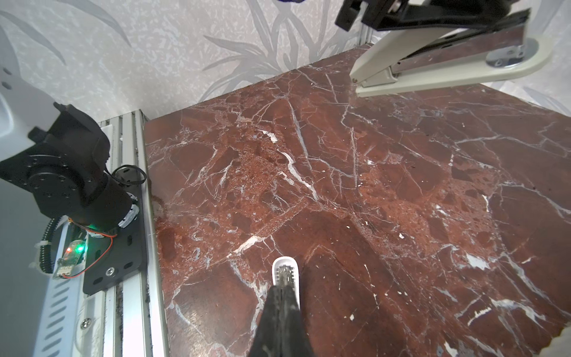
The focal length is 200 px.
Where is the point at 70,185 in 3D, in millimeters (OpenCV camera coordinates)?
(-211, 5, 205)

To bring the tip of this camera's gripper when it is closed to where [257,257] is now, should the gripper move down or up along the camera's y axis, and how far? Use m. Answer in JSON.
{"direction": "down", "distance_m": 0.042}

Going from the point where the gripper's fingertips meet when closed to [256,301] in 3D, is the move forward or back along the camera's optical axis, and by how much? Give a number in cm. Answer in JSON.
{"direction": "forward", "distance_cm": 13.2}

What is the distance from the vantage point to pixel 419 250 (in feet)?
0.799

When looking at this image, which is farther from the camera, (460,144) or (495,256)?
(460,144)

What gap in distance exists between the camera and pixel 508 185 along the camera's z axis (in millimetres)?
286

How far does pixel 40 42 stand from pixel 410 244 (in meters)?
0.706

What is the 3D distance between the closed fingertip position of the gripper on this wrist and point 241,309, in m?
0.159

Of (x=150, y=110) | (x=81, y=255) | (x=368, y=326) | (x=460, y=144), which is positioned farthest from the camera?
(x=150, y=110)

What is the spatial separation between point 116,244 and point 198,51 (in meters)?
0.446

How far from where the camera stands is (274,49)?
1.911 ft

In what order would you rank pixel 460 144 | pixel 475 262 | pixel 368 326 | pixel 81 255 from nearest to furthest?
pixel 368 326, pixel 475 262, pixel 81 255, pixel 460 144

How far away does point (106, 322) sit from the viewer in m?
0.226

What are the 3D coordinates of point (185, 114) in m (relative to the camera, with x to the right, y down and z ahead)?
(-0.222, -0.146, 0.484)

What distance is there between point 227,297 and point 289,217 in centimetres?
12.1

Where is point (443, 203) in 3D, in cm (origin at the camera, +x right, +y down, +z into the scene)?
(23.0, 3.1, 27.8)

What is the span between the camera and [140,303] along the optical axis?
9.32 inches

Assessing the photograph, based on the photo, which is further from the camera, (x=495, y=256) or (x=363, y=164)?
(x=363, y=164)

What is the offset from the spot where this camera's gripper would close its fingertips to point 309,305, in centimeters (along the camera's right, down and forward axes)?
(3.5, 7.8, 12.5)

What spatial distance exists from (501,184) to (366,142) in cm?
19.1

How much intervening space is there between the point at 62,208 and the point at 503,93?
2.495ft

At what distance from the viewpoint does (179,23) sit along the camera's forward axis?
45.5 centimetres

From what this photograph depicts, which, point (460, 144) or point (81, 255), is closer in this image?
point (81, 255)

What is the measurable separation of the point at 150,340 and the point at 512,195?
48.4 cm

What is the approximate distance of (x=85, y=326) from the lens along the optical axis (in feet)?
0.724

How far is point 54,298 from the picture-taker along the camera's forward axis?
24.5 cm

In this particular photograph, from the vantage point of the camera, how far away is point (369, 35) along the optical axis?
66.2 cm
